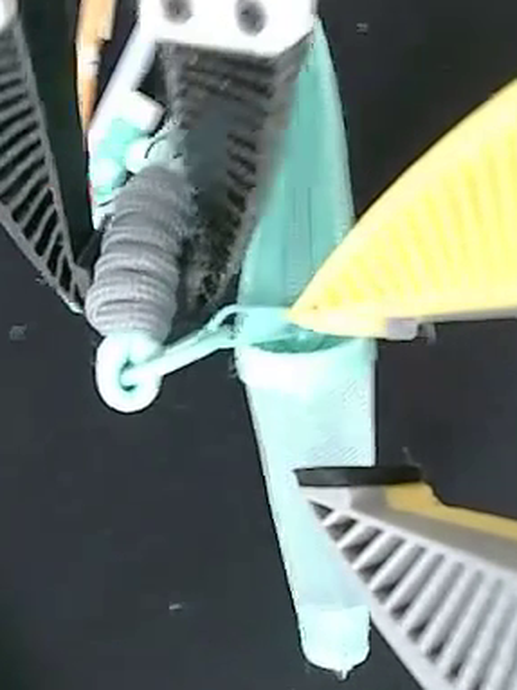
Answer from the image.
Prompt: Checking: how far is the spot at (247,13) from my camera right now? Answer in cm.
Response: 12.1 centimetres

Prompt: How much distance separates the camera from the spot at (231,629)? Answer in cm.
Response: 40.1 centimetres

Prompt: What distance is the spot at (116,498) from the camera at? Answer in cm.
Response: 43.2 centimetres

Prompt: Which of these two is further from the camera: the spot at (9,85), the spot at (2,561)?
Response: The spot at (2,561)

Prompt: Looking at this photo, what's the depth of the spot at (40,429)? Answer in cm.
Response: 45.5 centimetres

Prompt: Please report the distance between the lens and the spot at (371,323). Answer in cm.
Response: 11.7 centimetres

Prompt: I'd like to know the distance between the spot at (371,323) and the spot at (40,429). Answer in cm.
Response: 36.9 centimetres

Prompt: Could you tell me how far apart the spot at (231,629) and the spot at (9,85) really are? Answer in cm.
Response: 32.4 centimetres

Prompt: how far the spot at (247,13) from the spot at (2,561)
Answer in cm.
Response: 41.7 centimetres

